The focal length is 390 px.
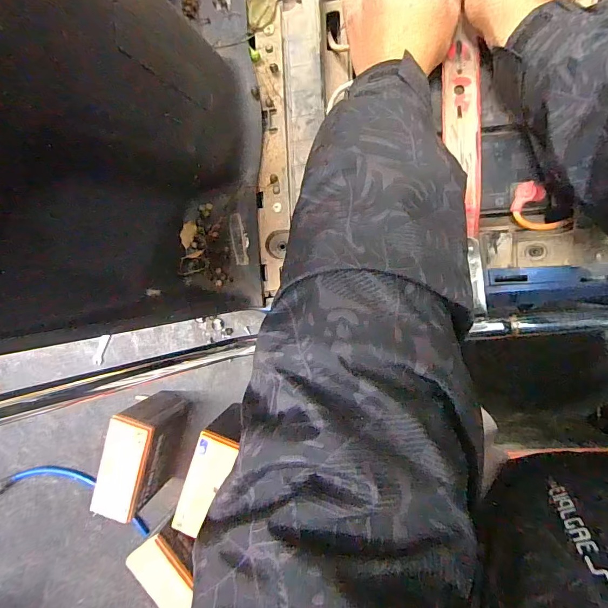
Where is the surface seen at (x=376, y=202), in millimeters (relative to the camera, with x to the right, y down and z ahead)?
(42, -59, 226)

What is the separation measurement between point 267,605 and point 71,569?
998 mm

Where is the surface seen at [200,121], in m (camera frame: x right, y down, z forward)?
(-0.106, -0.187, 0.397)

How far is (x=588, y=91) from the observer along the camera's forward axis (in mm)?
253

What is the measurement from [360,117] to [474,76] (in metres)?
0.18

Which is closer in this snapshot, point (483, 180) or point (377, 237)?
point (377, 237)

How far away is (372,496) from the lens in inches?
6.09

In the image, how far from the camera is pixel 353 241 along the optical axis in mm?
213

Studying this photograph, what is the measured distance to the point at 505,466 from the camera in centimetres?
31.4

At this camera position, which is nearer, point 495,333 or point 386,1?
point 386,1

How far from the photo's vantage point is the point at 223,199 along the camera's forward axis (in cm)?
42.7

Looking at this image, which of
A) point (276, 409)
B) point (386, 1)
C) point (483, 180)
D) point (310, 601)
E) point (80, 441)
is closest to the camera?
point (310, 601)

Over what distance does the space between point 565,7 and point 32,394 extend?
489 mm

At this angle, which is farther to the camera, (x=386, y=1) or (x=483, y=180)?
(x=483, y=180)

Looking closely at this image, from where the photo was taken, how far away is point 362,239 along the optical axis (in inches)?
8.37

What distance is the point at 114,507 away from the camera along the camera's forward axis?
662mm

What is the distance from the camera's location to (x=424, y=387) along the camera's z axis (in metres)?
0.18

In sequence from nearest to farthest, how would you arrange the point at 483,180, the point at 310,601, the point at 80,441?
the point at 310,601 → the point at 483,180 → the point at 80,441

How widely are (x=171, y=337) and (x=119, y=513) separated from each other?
1.075ft

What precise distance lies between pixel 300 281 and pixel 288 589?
136 millimetres

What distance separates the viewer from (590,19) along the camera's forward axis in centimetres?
26.0

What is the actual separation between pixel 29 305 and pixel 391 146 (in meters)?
0.27

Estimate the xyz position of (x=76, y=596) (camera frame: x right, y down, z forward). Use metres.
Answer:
(-0.509, 0.655, 0.870)
